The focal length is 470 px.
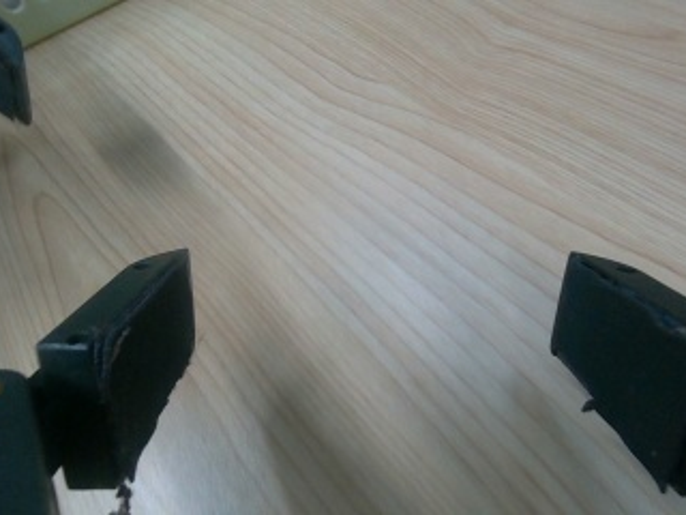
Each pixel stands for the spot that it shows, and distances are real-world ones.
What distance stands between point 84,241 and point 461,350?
12.9 centimetres

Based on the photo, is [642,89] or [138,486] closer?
[138,486]

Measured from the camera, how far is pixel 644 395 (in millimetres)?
73

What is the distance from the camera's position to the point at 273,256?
146 mm

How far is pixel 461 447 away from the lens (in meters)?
0.109

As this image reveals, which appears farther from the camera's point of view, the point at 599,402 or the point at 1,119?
the point at 1,119

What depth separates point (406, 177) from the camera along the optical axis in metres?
0.158

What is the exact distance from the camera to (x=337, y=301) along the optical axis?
0.441 ft

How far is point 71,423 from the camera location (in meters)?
0.063

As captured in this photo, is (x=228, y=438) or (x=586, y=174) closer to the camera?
(x=228, y=438)

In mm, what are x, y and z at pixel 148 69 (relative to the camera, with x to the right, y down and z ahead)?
(-90, -87, 213)

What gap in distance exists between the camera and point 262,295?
0.138 metres

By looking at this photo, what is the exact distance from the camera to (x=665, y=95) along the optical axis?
16.6cm

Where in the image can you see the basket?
[67, 9]

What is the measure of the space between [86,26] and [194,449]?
23.4 cm

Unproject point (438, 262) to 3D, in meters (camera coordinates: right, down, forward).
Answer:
(0.028, 0.002, 0.138)

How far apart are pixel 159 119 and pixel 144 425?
152 mm

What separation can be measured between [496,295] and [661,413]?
0.061 m
